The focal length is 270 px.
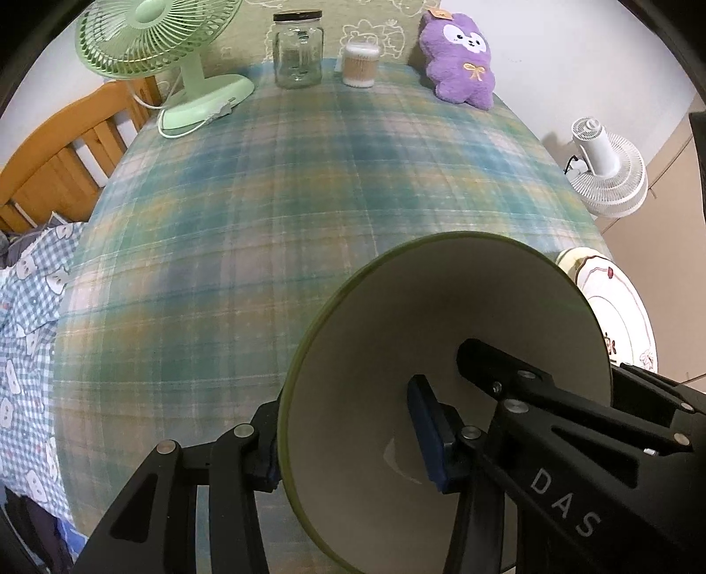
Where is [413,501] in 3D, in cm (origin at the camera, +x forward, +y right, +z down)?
(9.8, 2.6, 8.7)

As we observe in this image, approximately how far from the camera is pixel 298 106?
29.4cm

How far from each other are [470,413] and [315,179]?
0.234 metres

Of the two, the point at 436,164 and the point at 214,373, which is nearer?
the point at 214,373

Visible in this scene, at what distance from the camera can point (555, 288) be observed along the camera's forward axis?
0.283 ft

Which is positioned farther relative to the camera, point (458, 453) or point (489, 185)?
point (489, 185)

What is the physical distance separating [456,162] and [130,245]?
0.370 meters

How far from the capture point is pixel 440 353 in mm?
121

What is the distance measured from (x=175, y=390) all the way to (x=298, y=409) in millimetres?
148

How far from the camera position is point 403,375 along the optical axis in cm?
11.9

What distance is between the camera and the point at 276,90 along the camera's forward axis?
315mm

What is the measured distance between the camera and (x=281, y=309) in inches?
7.43

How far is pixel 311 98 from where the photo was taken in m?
0.306

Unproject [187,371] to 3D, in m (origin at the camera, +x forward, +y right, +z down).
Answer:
(0.165, -0.121, 0.045)

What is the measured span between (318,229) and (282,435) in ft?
0.597

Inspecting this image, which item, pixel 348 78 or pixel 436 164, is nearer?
pixel 436 164

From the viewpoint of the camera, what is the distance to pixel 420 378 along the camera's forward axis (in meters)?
0.116

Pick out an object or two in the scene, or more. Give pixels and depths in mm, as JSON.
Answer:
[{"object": "green bowl", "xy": [375, 336], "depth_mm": 106}]
